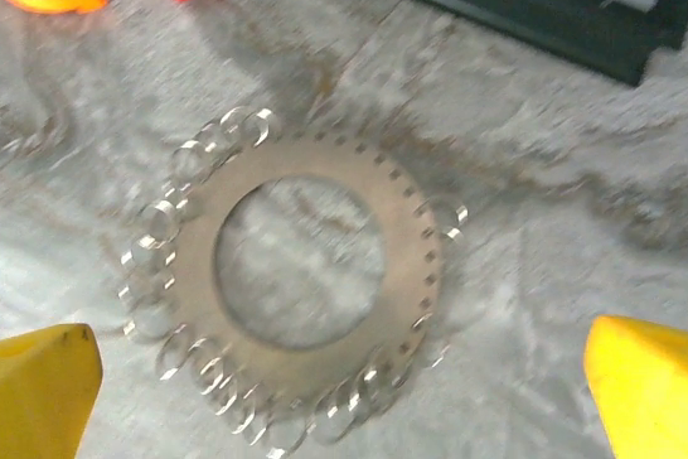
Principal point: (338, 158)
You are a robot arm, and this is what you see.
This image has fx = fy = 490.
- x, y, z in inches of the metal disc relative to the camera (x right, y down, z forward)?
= (-0.7, 4.0, 9.1)
